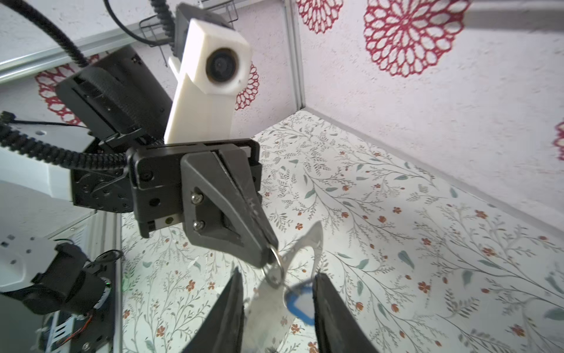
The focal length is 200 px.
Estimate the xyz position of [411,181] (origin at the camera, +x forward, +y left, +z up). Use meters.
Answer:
(0.467, -0.312, -0.022)

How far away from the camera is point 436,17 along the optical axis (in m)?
0.372

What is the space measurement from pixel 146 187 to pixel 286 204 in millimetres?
386

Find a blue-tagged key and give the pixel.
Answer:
(300, 303)

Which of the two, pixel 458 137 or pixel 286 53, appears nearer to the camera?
pixel 458 137

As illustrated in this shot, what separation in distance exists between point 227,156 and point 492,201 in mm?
545

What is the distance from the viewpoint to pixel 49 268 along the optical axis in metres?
0.320

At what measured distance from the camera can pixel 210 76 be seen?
119 mm

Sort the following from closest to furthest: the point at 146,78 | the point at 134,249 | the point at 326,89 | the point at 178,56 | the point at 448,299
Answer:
the point at 178,56
the point at 146,78
the point at 448,299
the point at 134,249
the point at 326,89

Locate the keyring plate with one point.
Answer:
(314, 241)

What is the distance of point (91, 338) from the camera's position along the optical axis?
1.191 feet

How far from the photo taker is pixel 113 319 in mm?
380

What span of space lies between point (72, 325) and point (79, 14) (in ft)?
1.979

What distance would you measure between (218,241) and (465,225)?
468mm

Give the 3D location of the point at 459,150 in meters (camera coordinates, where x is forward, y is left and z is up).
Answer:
(0.444, -0.405, 0.045)

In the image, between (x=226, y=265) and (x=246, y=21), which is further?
(x=246, y=21)

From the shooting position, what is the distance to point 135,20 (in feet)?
1.552

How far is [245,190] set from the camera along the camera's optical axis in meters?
0.126

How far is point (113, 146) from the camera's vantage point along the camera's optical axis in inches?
6.97
